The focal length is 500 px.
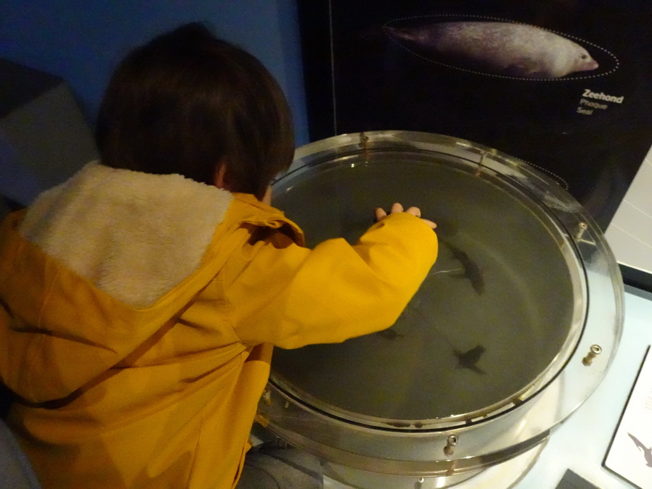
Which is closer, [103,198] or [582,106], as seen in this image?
[103,198]

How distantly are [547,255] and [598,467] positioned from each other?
1.02 ft

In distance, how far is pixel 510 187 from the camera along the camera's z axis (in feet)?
2.73

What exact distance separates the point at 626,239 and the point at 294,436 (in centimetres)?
67

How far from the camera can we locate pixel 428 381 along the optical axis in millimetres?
658

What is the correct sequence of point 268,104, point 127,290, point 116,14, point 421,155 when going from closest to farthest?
point 127,290 < point 268,104 < point 116,14 < point 421,155

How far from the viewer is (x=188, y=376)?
1.65ft

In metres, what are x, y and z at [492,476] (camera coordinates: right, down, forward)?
(0.24, 0.33, 0.71)

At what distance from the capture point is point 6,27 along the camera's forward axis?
59 centimetres

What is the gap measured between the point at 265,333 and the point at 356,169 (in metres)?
0.47

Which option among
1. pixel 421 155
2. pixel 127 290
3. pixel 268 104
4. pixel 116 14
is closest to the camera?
pixel 127 290

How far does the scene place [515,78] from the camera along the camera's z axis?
2.49 ft

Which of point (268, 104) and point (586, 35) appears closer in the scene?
point (268, 104)

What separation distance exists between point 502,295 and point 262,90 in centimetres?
46

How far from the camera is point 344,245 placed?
545 mm

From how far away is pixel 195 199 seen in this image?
0.46 metres

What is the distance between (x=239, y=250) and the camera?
0.49 metres

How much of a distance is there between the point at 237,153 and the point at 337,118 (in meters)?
0.54

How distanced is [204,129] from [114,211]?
0.38ft

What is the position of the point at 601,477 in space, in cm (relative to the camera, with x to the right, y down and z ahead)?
(39, 33, 71)

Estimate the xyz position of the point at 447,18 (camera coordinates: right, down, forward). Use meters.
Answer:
(0.18, -0.34, 0.76)

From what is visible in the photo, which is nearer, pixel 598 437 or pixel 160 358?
pixel 160 358

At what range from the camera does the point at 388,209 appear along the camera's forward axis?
0.84 meters
